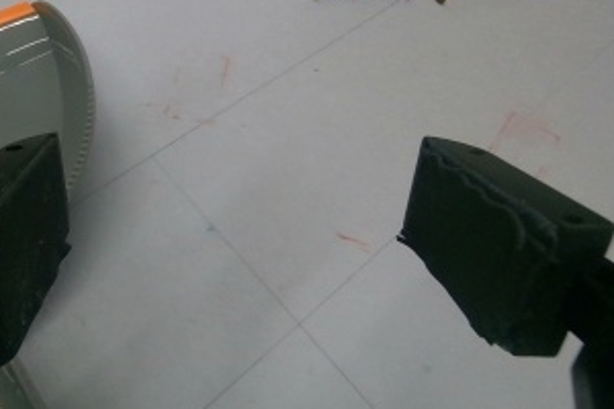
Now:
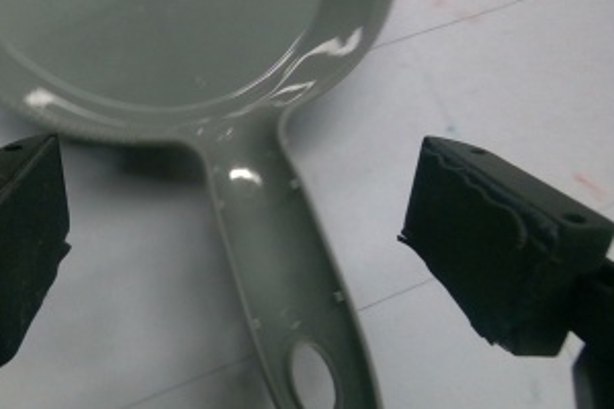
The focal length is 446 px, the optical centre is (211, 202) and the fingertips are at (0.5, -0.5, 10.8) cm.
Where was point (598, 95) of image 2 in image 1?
[336, 155]
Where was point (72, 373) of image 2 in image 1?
out of view
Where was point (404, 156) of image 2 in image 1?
[171, 270]
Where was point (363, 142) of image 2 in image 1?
[128, 269]
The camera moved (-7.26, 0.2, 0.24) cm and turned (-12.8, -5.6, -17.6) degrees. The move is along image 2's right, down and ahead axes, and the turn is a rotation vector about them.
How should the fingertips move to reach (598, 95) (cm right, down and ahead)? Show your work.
In image 1: (336, 155)
Lens distortion: small
With the camera's turn undone = (336, 155) rotated by (12.8, 5.6, 17.6) degrees = (415, 99)
Shift in x = 415 - 598 = -183 px
Pixels from centre = 415 - 211 = 204 px
Depth = (focal length × move right - pixels from centre × move ahead) / shift = (446 × (-7.26) - 204 × 0.24) / (-183) = (-3237.96 - 48.96) / (-183) = -3286.92 / (-183) = 18.0 cm
Right of the camera ≈ 15.8 cm
Down from the camera ≈ -4.4 cm
From the fingertips = (right, down, depth) - fingertips = (15.8, -4.4, 18.0) - (0.5, -0.5, 10.8) = (15.3, -3.9, 7.2) cm
Would the fingertips close on that exact spot? no
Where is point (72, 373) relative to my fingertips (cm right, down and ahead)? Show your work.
In image 1: out of view, so can't triangulate
Depth ≈ 14.1 cm
Right of the camera = (x - centre x) × depth / focal length = (72 - 211) × 14.1 / 446 = -4.4 cm
Down from the camera = (y - centre y) × depth / focal length = (373 - 202) × 14.1 / 446 = 5.4 cm
From the fingertips = (right, down, depth) - fingertips = (-4.4, 5.4, 14.1) - (0.5, -0.5, 10.8) = (-4.9, 5.9, 3.3) cm
Would the fingertips close on that exact spot? no
